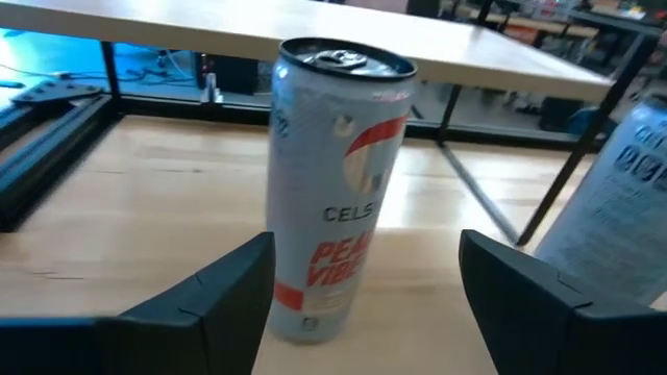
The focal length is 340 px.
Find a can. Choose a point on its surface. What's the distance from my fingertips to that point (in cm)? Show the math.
Where the fingertips would meet: at (366, 249), depth ≈ 11.0 cm
Can: at (336, 188), depth ≈ 13.1 cm
Ahead = object depth - fingertip depth = 13.1 - 11.0 = 2.1 cm
Right of the fingertips ≈ -1.0 cm
Down from the fingertips ≈ -2.0 cm
Straight-line distance = sqrt(ahead^2 + right^2 + down^2) = sqrt(2.1^2 + (-1.0)^2 + (-2.0)^2) = 3.1 cm
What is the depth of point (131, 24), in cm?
16.8
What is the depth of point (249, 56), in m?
0.18
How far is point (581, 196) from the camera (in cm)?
17.5
